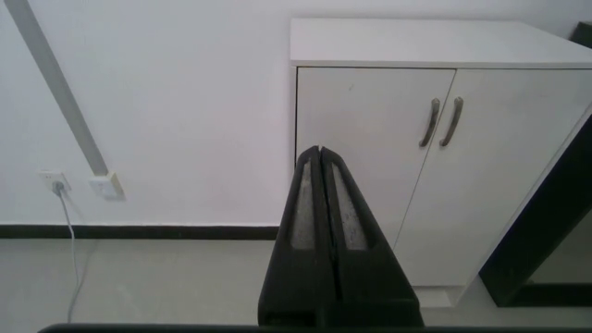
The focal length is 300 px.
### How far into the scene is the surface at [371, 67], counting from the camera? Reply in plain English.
Depth: 0.413m.

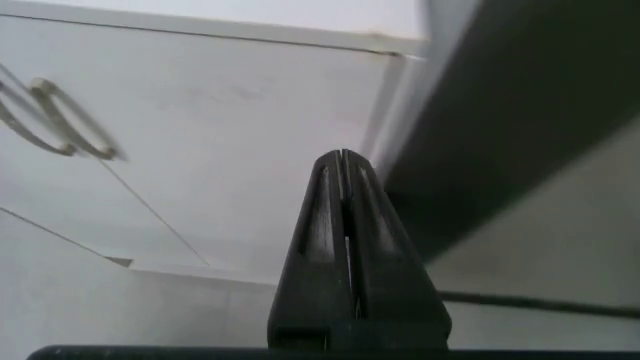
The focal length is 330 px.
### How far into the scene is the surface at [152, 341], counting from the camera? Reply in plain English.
Depth: 0.861m.

